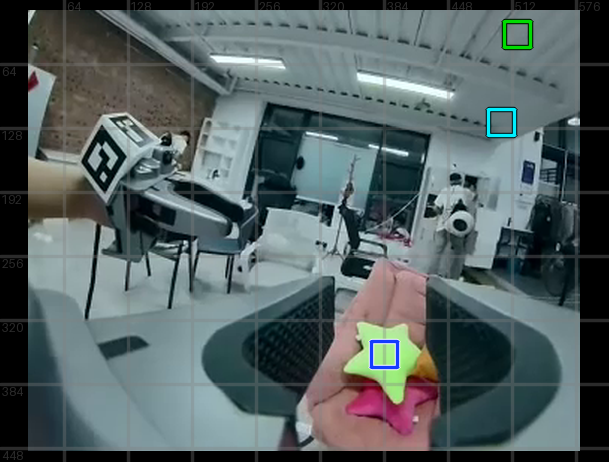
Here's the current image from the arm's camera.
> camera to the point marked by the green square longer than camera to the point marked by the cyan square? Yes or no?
no
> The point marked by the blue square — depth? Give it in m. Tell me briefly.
Looks like 0.65 m.
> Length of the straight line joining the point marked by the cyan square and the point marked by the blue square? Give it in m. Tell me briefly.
4.20 m
